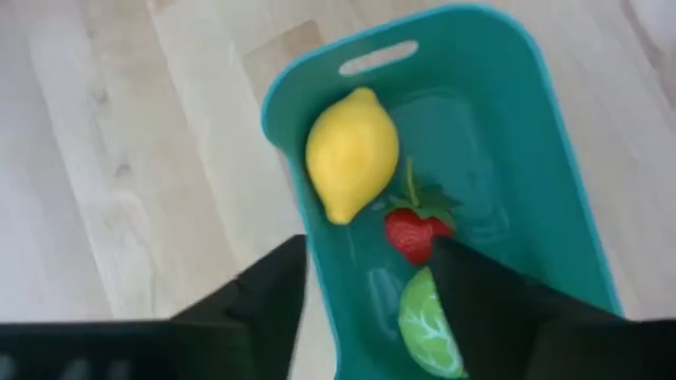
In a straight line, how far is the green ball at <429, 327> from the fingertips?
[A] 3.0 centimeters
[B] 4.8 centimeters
B
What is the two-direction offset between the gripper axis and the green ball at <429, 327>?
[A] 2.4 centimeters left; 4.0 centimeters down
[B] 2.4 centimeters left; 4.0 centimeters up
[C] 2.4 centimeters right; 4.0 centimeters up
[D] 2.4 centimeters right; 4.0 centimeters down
D
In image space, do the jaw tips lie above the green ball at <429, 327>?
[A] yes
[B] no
A
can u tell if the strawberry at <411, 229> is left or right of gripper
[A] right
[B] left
A
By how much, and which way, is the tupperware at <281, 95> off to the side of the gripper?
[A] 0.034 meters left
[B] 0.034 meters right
A
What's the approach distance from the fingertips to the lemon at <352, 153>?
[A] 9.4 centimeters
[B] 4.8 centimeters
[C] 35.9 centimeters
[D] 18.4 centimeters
B
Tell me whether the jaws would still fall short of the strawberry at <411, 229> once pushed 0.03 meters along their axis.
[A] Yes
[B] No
A
